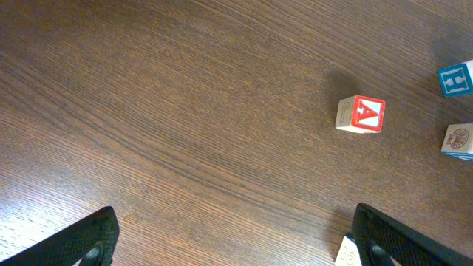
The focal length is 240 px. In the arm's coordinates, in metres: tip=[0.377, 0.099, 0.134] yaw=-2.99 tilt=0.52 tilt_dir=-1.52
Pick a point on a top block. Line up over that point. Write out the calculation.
Top block: pixel (360, 114)
Spot straight below the gripper: (227, 175)
Offset right in the image ≈ 0.119 m
Offset up in the image ≈ 0.060 m
Image right, in the arm's axes = (cos(yaw), sin(yaw)) = (cos(-2.99), sin(-2.99)) = (-0.989, -0.151)
Image up, in the arm's axes = (-sin(yaw), cos(yaw)) = (0.151, -0.989)
Move = offset right × image right + offset up × image up = 0.119 × (-0.989, -0.151) + 0.060 × (0.151, -0.989) = (-0.109, -0.077) m
Target = tip + move = (0.377, 0.099) + (-0.109, -0.077) = (0.268, 0.022) m
Distance to move = √((-0.109)² + (-0.077)²) = 0.133 m
Lined up to begin with (within 0.02 m)? 0.133 ≥ 0.02, so no
